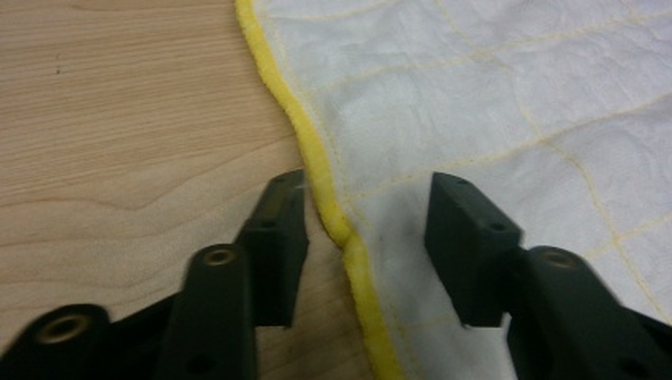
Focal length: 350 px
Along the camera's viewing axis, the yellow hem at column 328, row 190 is four inches out.
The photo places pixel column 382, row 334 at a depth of three inches.
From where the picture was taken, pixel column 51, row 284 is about four inches away.
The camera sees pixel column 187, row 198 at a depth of four inches.
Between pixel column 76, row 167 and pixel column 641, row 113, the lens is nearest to pixel column 76, row 167.
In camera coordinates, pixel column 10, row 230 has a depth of four inches.
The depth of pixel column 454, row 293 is three inches.
